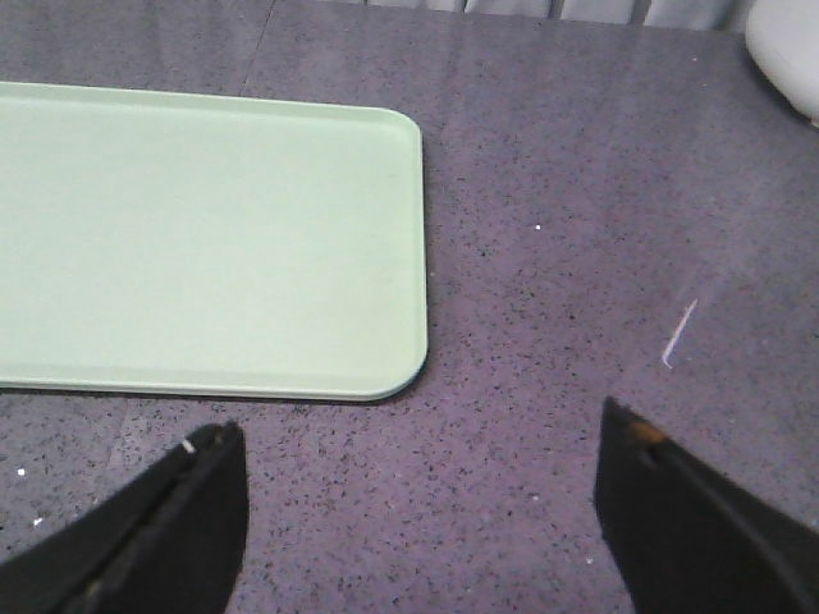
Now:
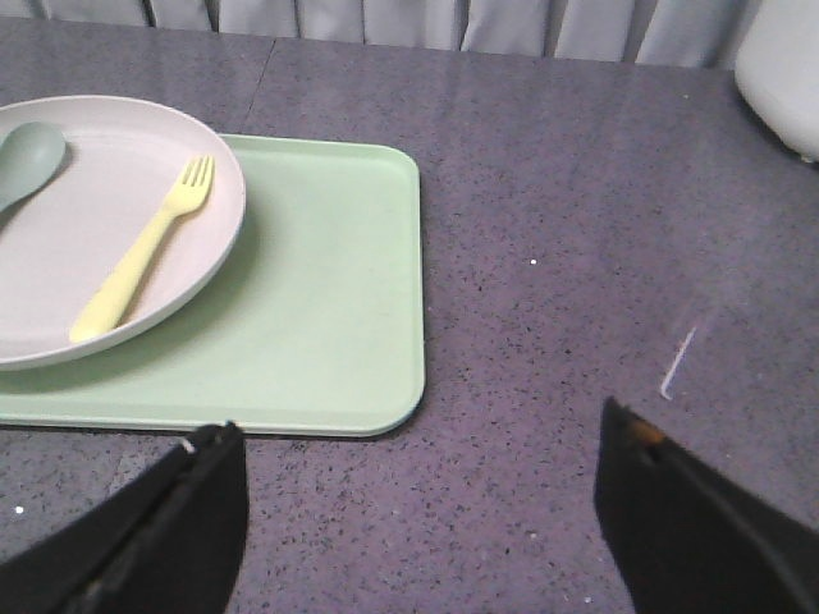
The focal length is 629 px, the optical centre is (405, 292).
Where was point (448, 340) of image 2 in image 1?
[451, 306]
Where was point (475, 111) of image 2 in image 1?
[479, 74]
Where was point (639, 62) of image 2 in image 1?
[647, 24]
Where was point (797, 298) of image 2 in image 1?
[804, 264]
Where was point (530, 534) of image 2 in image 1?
[532, 496]
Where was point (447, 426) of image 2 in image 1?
[449, 391]
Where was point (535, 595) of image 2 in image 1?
[537, 556]
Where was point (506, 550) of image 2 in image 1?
[508, 512]
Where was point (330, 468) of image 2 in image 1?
[333, 432]
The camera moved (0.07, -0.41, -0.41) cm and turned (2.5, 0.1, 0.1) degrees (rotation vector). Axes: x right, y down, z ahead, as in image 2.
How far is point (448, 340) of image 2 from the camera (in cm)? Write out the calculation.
Match in image 1: (451, 306)
Lens distortion: small
Without the rotation = (451, 306) rotated by (-2.5, -0.1, -0.1) degrees = (450, 333)
Disparity in y = 333 - 340 = -7 px, too small to triangulate
Estimated depth ≈ 37.3 cm
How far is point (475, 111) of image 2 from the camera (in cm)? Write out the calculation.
Match in image 1: (479, 74)
Lens distortion: small
Without the rotation = (479, 74) rotated by (-2.5, -0.1, -0.1) degrees = (477, 104)
Disparity in y = 104 - 111 = -7 px, too small to triangulate
Estimated depth ≈ 57.2 cm
